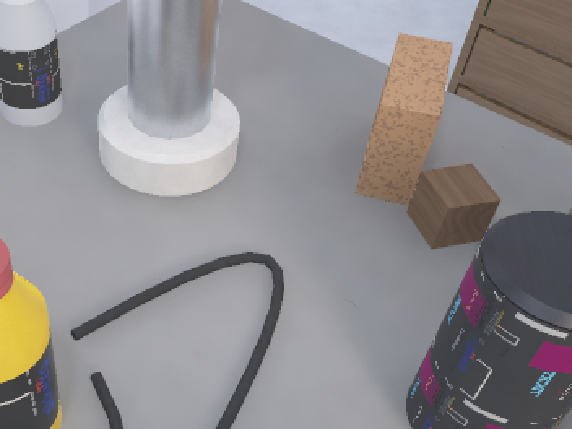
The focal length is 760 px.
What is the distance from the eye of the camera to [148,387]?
1.278 feet

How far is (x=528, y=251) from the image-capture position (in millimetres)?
326

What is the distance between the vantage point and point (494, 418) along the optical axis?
1.142ft

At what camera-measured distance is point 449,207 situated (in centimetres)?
47.6

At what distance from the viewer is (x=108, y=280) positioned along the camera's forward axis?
0.439m

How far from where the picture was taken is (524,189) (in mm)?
555

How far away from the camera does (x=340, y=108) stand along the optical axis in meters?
0.598

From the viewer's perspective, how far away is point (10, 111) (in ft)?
1.729

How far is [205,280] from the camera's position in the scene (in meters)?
0.451
